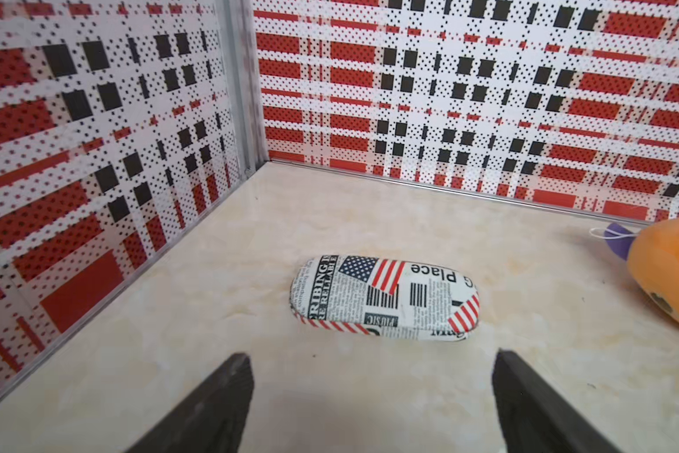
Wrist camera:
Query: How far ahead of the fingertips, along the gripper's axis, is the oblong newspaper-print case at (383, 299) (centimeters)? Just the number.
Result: 12.1
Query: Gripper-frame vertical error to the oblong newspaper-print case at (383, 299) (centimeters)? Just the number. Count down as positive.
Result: 9.1
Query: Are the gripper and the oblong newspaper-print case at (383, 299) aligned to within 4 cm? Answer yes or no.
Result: No
